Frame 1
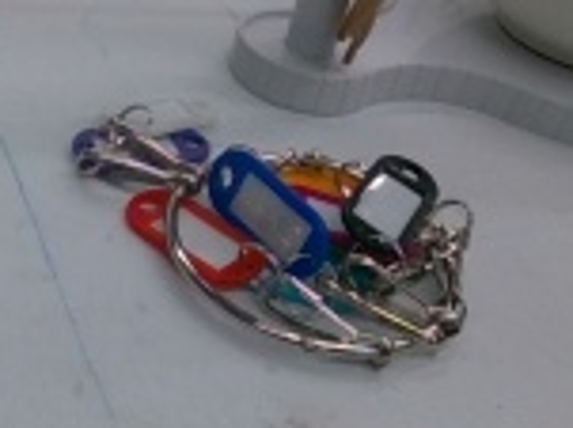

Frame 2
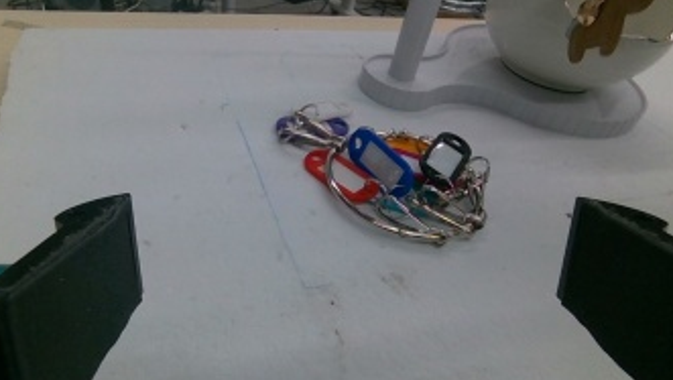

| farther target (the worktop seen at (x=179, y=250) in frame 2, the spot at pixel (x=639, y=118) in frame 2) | The spot at pixel (x=639, y=118) in frame 2. |
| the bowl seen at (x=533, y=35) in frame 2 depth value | 325 millimetres. |
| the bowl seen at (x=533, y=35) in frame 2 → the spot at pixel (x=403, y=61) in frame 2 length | 96 millimetres. |
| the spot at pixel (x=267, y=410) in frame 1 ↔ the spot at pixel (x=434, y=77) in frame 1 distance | 190 millimetres. |
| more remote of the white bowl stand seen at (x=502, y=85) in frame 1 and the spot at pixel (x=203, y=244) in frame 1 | The white bowl stand seen at (x=502, y=85) in frame 1. |
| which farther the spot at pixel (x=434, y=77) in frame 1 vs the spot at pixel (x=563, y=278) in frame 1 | The spot at pixel (x=434, y=77) in frame 1. |
